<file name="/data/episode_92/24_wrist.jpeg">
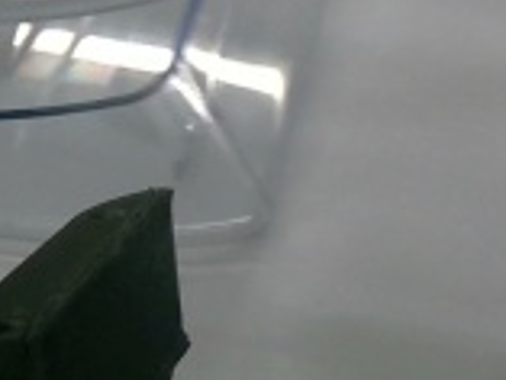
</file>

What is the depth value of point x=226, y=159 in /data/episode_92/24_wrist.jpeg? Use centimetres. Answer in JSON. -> {"estimate_cm": 15.2}
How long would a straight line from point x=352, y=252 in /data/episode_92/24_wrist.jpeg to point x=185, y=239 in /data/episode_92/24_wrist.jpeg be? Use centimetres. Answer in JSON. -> {"estimate_cm": 3.4}
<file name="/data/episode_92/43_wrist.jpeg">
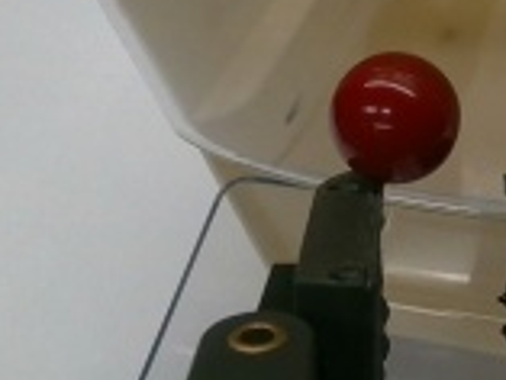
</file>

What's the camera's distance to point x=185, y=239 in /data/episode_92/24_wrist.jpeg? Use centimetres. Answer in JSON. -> {"estimate_cm": 14.5}
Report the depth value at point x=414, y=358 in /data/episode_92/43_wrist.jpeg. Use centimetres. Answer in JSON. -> {"estimate_cm": 21.5}
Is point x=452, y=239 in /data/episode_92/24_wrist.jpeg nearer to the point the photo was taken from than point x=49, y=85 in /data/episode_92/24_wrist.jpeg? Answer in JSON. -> {"estimate": true}
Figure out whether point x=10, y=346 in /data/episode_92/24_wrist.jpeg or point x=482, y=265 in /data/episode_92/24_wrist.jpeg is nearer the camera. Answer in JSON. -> {"estimate": "point x=10, y=346 in /data/episode_92/24_wrist.jpeg"}
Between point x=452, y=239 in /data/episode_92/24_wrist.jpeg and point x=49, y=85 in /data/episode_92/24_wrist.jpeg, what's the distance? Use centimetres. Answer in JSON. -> {"estimate_cm": 9.8}
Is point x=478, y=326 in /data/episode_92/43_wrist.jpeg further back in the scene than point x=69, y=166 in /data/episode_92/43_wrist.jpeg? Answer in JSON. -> {"estimate": false}
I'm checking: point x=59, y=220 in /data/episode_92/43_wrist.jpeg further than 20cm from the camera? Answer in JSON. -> {"estimate": true}
